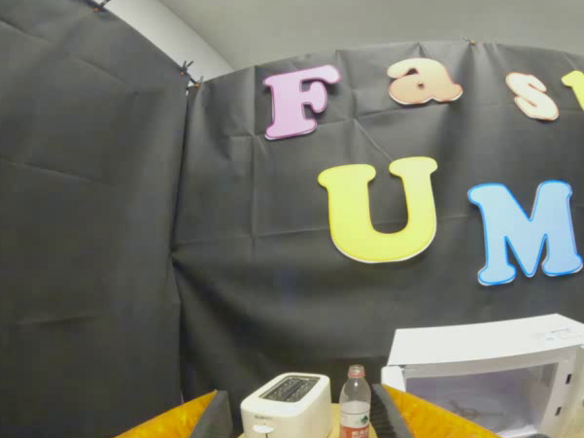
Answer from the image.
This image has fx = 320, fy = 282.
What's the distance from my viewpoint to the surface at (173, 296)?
91.1 cm from the camera.
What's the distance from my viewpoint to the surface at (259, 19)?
203.6 cm from the camera.
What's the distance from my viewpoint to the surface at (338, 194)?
90.7 cm from the camera.
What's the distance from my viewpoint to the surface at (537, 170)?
73.5 cm from the camera.
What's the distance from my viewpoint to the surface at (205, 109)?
115.9 cm from the camera.
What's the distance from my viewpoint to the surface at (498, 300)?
70.1 cm from the camera.
